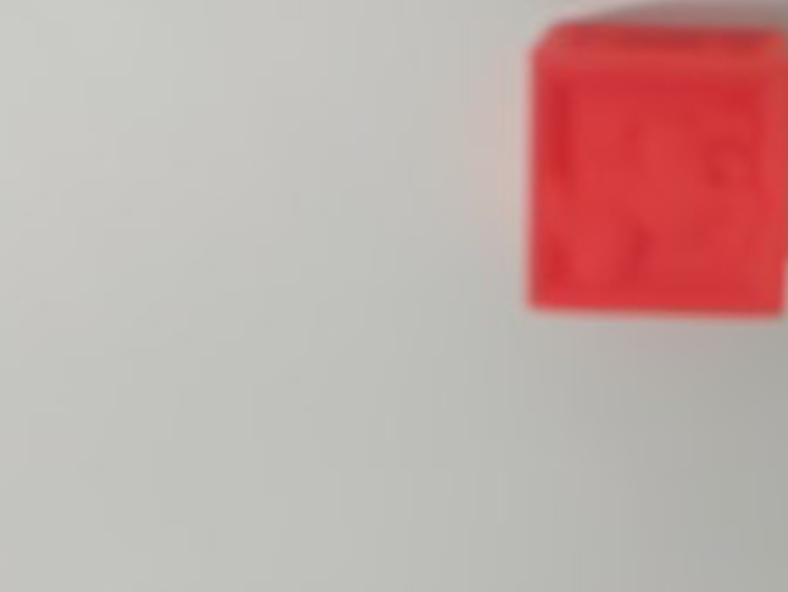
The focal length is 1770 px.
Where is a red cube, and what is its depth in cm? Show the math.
Pixel: (663, 124)
Opposite edges: (658, 308), (667, 28)
Size in pixels = √((667 - 658)² + (308 - 28)²) = 280 px
Real size ≈ 6.1 cm
Depth = focal length × real size / size in pixels = 1770 × 6.1 / 280 = 38.6 cm
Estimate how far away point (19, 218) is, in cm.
41.1
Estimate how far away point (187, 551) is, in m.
0.434
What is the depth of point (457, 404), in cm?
42.3
